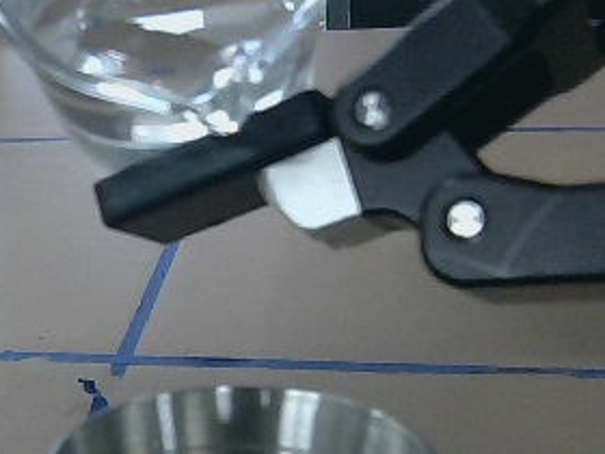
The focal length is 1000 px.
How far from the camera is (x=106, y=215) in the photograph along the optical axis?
0.152 meters

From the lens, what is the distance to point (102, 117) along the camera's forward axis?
0.462 feet

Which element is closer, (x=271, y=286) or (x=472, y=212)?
(x=472, y=212)

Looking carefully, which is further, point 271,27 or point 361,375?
point 361,375

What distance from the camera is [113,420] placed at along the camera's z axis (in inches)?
6.73

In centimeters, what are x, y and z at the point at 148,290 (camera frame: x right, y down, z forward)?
(-10.3, 4.2, 66.4)

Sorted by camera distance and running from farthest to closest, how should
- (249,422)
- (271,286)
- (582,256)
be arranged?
(271,286), (249,422), (582,256)

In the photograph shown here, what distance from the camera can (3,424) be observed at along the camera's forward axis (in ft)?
1.718

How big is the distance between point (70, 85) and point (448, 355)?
0.471 meters

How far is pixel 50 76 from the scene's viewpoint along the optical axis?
5.37 inches

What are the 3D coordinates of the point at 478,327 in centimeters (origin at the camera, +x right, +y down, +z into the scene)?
(10.3, 6.0, 61.4)

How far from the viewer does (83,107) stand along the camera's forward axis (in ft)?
0.459

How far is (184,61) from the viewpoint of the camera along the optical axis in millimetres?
137

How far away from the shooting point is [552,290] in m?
0.132

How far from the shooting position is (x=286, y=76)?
141 mm

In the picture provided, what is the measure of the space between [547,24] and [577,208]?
23 millimetres

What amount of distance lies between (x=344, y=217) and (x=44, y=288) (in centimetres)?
56.2

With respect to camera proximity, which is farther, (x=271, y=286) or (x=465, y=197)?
(x=271, y=286)

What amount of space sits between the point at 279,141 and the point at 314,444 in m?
0.053

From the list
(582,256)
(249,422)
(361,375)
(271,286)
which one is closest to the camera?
(582,256)

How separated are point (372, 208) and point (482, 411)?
41.4 centimetres

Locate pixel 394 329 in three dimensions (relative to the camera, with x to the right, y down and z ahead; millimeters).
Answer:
(54, 62, 613)

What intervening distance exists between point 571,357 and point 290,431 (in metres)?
0.440
